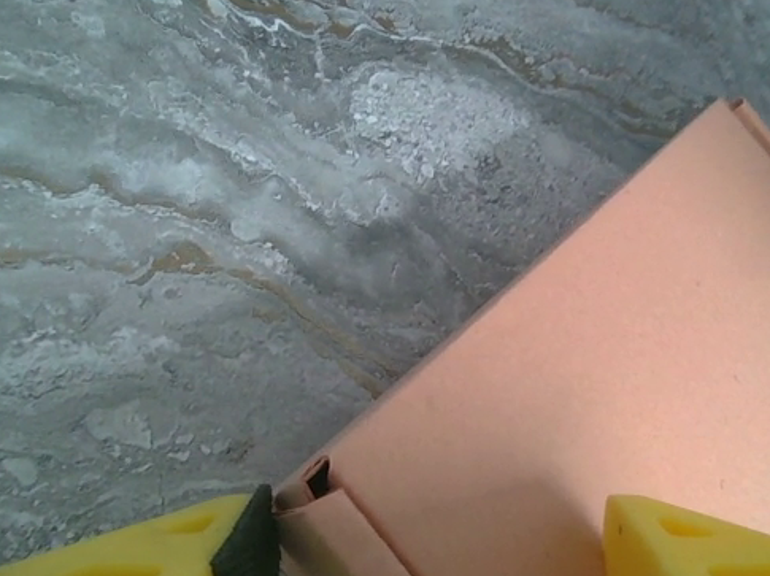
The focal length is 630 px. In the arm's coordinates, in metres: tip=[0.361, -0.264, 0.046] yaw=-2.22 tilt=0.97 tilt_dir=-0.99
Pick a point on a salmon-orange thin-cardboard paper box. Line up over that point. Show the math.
Salmon-orange thin-cardboard paper box: pixel (708, 353)
Spot straight below the gripper: (434, 531)
Gap right in the image: about 0.055 m
Gap up in the image: about 0.034 m
Image right, in the arm's axes = (cos(yaw), sin(yaw)) = (cos(-2.22), sin(-2.22)) = (-0.605, -0.797)
Image up, in the arm's axes = (-sin(yaw), cos(yaw)) = (0.797, -0.605)
Move = gap right * image right + gap up * image up = 0.055 * (-0.605, -0.797) + 0.034 * (0.797, -0.605) = (-0.006, -0.064) m
Target = tip + move = (0.361, -0.264) + (-0.006, -0.064) = (0.355, -0.328) m
Distance to move = sqrt((-0.006)^2 + (-0.064)^2) = 0.064 m
Lined up already (within 0.02 m)? 0.064 >= 0.02, so no
